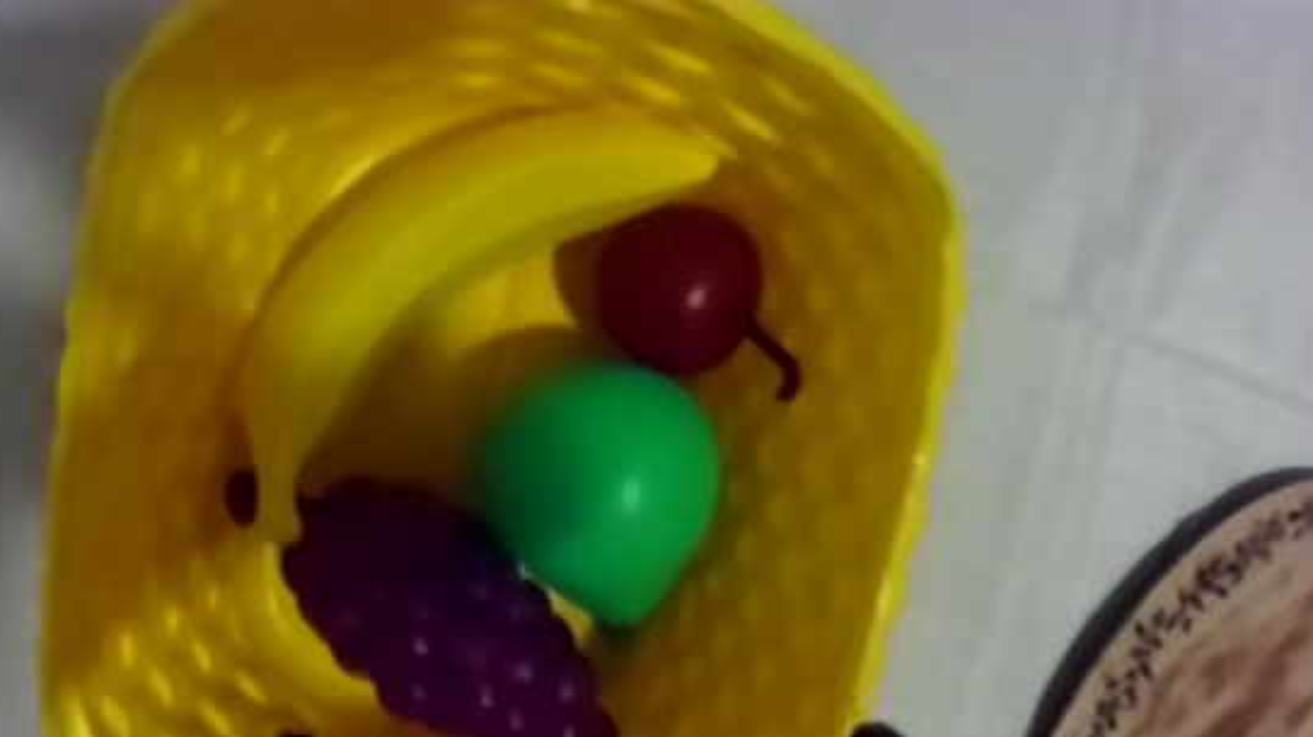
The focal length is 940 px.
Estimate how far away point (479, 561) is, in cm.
24.5
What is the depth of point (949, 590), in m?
0.31
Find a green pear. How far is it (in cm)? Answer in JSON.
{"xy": [598, 484], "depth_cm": 24.0}
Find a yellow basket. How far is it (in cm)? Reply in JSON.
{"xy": [139, 363], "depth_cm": 19.3}
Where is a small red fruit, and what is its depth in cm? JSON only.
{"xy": [675, 283], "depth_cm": 24.6}
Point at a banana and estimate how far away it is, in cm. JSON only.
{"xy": [407, 252], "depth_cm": 23.9}
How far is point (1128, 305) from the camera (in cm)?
29.3
